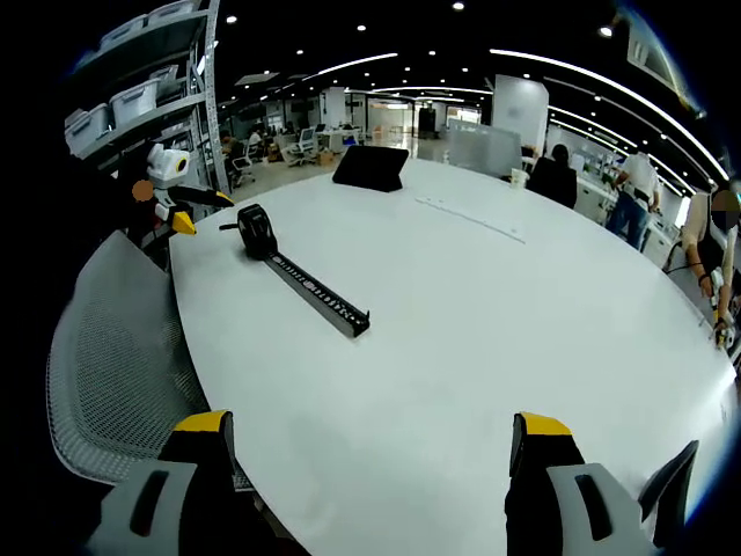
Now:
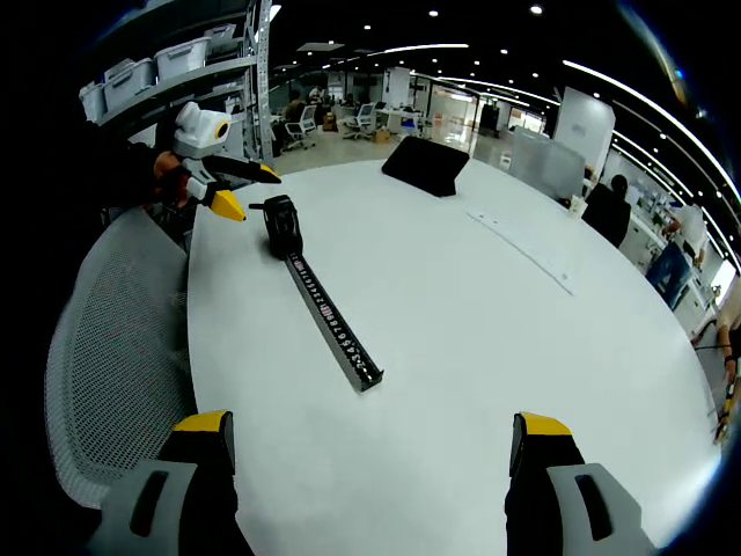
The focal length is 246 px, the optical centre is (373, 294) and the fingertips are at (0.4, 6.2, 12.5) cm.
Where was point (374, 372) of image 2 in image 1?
[362, 317]
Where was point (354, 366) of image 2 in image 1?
[343, 317]
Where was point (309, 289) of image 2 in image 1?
[291, 273]
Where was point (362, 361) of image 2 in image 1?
[349, 312]
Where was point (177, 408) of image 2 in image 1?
[184, 390]
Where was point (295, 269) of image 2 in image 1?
[275, 262]
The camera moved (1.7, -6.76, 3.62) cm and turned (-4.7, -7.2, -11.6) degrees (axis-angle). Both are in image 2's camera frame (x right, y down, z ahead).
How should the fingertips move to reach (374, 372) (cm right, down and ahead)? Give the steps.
In image 1: (362, 317)
Lens distortion: small
Corrected for the turn = (362, 317) rotated by (4.7, 7.2, 11.6) degrees = (390, 297)
Parallax in y = 297 − 372 = -75 px
Pixels from centre = 297 − 294 = 3 px
Depth = (focal length × move down − pixels from centre × move ahead) ÷ parallax = (246 × (-6.76) − 3 × 3.62) ÷ (-75) = (-1662.96 − 10.86) ÷ (-75) = -1673.82 ÷ (-75) = 22.3 cm
Right of the camera ≈ 0.1 cm
Down from the camera ≈ 7.4 cm
From the fingertips = (right, down, depth) − fingertips = (0.1, 7.4, 22.3) − (0.4, 6.2, 12.5) = (-0.3, 1.2, 9.8) cm
Between the fingers? no
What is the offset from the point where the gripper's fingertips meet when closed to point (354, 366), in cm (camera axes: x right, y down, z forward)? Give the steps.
In image 1: (343, 317)
Lens distortion: small
Corrected for the turn = (343, 317) rotated by (4.7, 7.2, 11.6) degrees = (372, 293)
Parallax in y = 293 − 366 = -73 px
Pixels from centre = 293 − 294 = -1 px
Depth = (focal length × move down − pixels from centre × move ahead) ÷ parallax = (246 × (-6.76) − (-1) × 3.62) ÷ (-73) = (-1662.96 − (-3.62)) ÷ (-73) = -1659.34 ÷ (-73) = 22.7 cm
Right of the camera ≈ -1.8 cm
Down from the camera ≈ 6.9 cm
From the fingertips = (right, down, depth) − fingertips = (-1.8, 6.9, 22.7) − (0.4, 6.2, 12.5) = (-2.2, 0.7, 10.2) cm
Between the fingers? no
